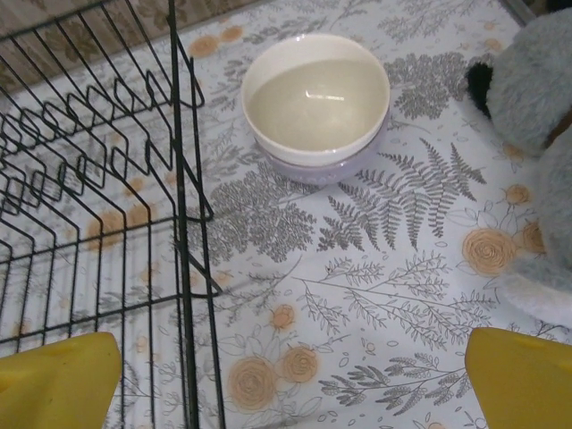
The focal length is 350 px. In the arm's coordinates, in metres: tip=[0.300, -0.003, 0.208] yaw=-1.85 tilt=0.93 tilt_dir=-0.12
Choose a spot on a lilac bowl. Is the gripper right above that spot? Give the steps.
Lilac bowl: pixel (321, 171)
Spot straight below the gripper: (347, 374)
Error right in the image: about -0.003 m
Error up in the image: about 0.140 m
Image right, in the arm's axes = (cos(yaw), sin(yaw)) = (cos(-1.85), sin(-1.85)) = (-0.276, -0.961)
Image up, in the arm's axes = (-sin(yaw), cos(yaw)) = (0.961, -0.276)
Move = error right * image right + error up * image up = -0.003 * (-0.276, -0.961) + 0.140 * (0.961, -0.276) = (0.135, -0.036) m
Target = tip + move = (0.300, -0.003) + (0.135, -0.036) = (0.435, -0.039) m
Distance to move = sqrt(0.135^2 + (-0.036)^2) = 0.140 m
Lined up (within 0.02 m)? 0.140 >= 0.02, so no
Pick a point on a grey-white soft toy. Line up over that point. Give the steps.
Grey-white soft toy: pixel (533, 86)
Spot straight below the gripper: (347, 374)
Error right in the image: about 0.158 m
Error up in the image: about 0.185 m
Image right, in the arm's axes = (cos(yaw), sin(yaw)) = (cos(-1.85), sin(-1.85)) = (-0.276, -0.961)
Image up, in the arm's axes = (-sin(yaw), cos(yaw)) = (0.961, -0.276)
Move = error right * image right + error up * image up = 0.158 * (-0.276, -0.961) + 0.185 * (0.961, -0.276) = (0.134, -0.203) m
Target = tip + move = (0.300, -0.003) + (0.134, -0.203) = (0.434, -0.206) m
Distance to move = sqrt(0.134^2 + (-0.203)^2) = 0.243 m
Lined up before moving (within 0.02 m)? 0.243 >= 0.02, so no
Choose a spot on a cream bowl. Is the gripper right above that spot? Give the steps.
Cream bowl: pixel (317, 104)
Spot straight below the gripper: (347, 374)
Error right in the image: about -0.002 m
Error up in the image: about 0.221 m
Image right, in the arm's axes = (cos(yaw), sin(yaw)) = (cos(-1.85), sin(-1.85)) = (-0.276, -0.961)
Image up, in the arm's axes = (-sin(yaw), cos(yaw)) = (0.961, -0.276)
Move = error right * image right + error up * image up = -0.002 * (-0.276, -0.961) + 0.221 * (0.961, -0.276) = (0.213, -0.059) m
Target = tip + move = (0.300, -0.003) + (0.213, -0.059) = (0.513, -0.062) m
Distance to move = sqrt(0.213^2 + (-0.059)^2) = 0.221 m
Lined up (within 0.02 m)? 0.221 >= 0.02, so no
